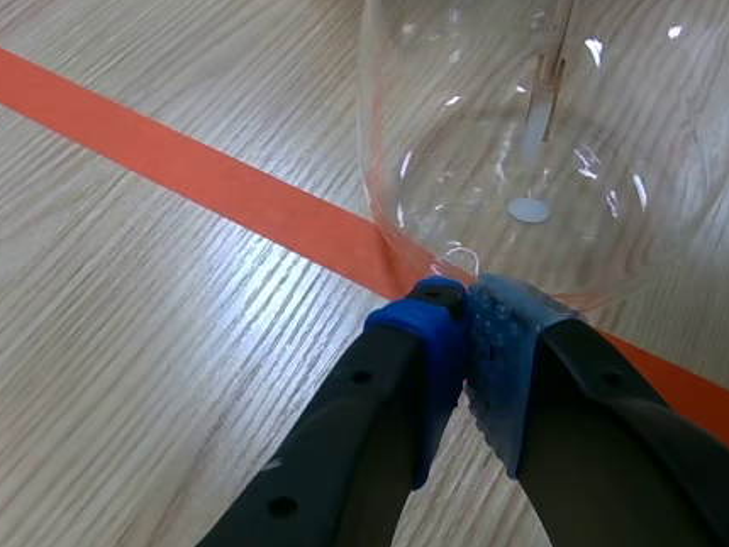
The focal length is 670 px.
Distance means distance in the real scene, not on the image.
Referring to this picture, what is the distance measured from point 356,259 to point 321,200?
0.079ft

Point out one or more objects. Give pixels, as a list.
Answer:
- round glass flask (563, 82)

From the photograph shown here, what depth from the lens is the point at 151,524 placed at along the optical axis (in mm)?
158

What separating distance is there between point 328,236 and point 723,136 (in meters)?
0.127

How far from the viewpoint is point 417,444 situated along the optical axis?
104 millimetres

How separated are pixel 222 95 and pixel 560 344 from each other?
169 millimetres

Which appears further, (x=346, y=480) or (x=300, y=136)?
(x=300, y=136)

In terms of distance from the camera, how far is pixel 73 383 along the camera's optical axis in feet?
0.583

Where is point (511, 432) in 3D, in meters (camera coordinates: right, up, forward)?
(0.024, -0.026, 0.108)

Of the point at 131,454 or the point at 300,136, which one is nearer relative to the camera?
the point at 131,454

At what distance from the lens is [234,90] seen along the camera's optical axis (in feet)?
0.753

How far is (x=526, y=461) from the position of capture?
106 millimetres

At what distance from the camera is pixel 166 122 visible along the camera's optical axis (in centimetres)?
22.4

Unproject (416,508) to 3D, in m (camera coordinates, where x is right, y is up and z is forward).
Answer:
(0.012, -0.055, 0.154)

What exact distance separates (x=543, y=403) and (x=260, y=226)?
122 mm

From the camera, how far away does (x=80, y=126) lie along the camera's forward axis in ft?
0.740

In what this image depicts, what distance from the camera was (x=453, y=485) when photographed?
0.512 ft

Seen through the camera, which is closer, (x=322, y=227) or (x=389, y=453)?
(x=389, y=453)
